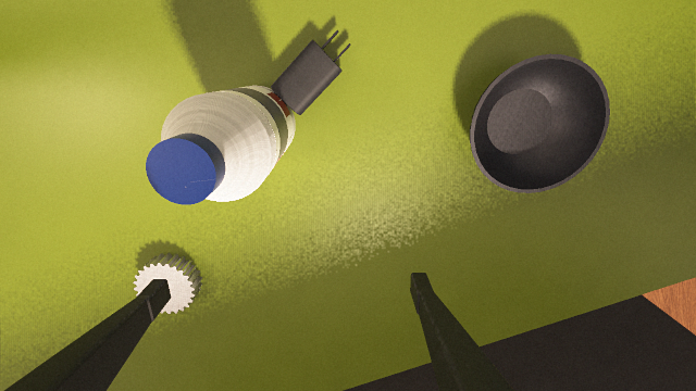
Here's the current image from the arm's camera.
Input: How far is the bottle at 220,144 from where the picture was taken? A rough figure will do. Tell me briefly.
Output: Depth: 0.17 m.
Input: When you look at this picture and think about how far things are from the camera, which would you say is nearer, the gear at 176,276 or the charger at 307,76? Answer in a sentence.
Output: The nearer one is the charger.
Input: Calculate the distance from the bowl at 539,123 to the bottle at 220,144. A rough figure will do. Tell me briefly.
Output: Close to 0.25 m.
